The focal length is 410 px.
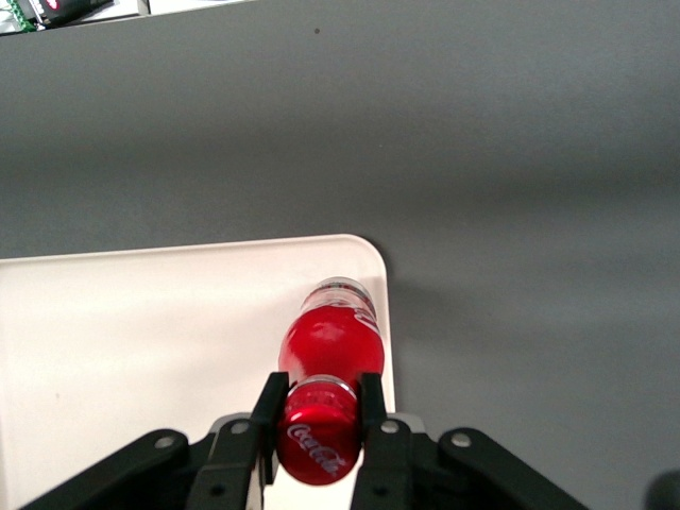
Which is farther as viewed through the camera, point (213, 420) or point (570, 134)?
point (213, 420)

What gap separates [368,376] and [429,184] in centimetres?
23.3

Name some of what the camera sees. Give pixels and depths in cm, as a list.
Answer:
- coke bottle (329, 345): 16.4 cm

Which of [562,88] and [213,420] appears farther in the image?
[213,420]

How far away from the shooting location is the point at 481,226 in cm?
34.2

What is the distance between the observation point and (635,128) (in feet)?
1.09

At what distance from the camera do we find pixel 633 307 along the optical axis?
0.34 meters

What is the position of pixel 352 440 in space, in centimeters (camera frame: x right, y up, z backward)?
(0.2, -5.5, -12.1)

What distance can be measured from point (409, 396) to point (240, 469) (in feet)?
0.93

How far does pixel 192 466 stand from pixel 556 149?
0.35 meters

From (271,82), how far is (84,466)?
385 millimetres

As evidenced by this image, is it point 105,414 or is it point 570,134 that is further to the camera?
point 105,414

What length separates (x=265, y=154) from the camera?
1.150 feet

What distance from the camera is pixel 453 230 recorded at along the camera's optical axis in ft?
1.13

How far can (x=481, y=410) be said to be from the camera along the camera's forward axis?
1.143ft

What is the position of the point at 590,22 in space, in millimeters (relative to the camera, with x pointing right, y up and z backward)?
(200, 190, -331)

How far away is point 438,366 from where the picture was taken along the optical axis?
1.146 ft

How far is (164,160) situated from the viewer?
0.36 meters
